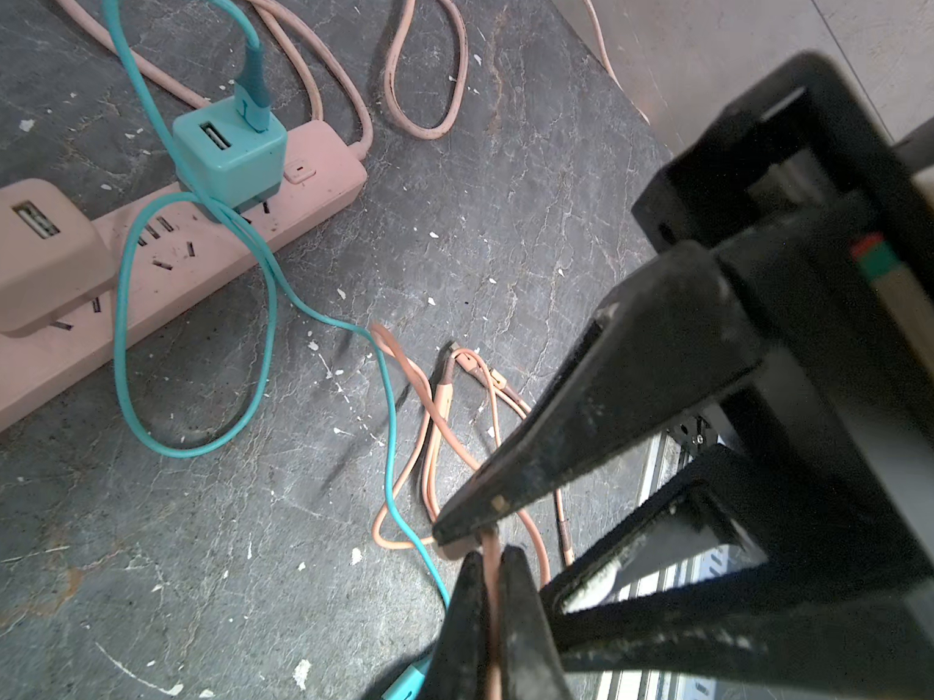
If one arm comes in from the left edge of the photo and another from the right, which arm is farther from the pink power strip, right or left?
Answer:
right
If the teal charger is tapped gently on its right side as the camera sees it, so it shifts a bit, are the pink power strip and the teal charger closer together or further apart afterwards?
Answer:
closer together
Would you disagree or agree that, from the camera's view, the teal charger is not on the gripper's right?
Answer:
agree
